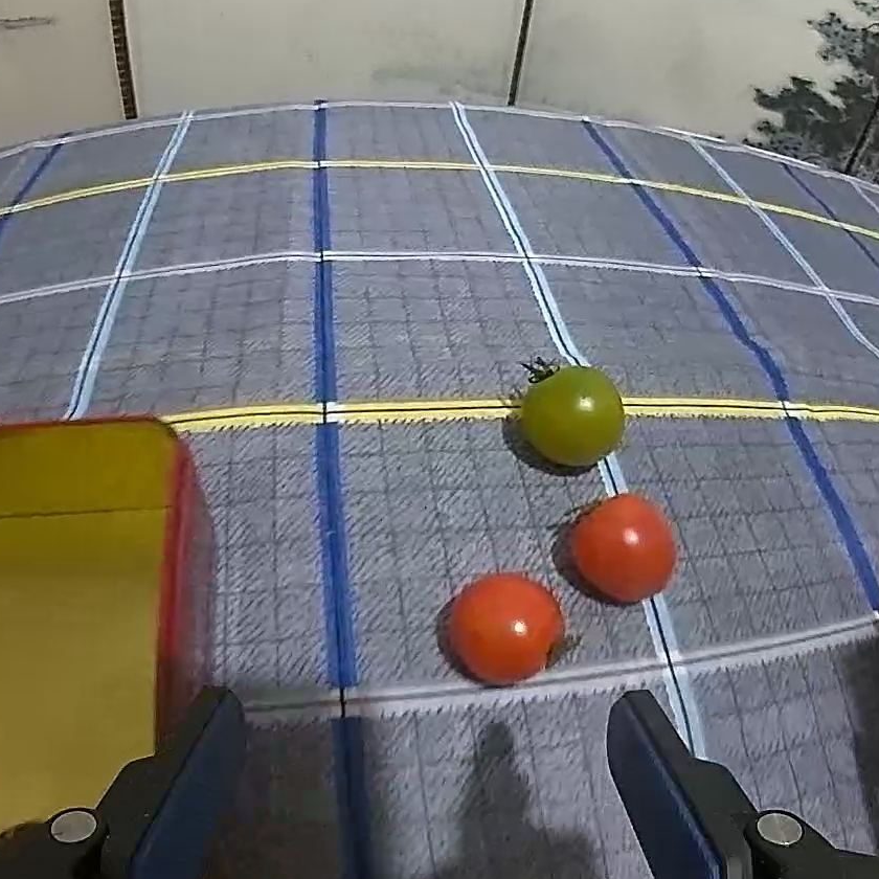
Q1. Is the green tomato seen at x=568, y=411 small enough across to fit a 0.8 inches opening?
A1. no

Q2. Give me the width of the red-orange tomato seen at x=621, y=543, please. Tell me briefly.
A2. It's about 1.3 inches across.

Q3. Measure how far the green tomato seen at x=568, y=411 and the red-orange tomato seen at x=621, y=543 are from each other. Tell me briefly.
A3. ~2.0 inches

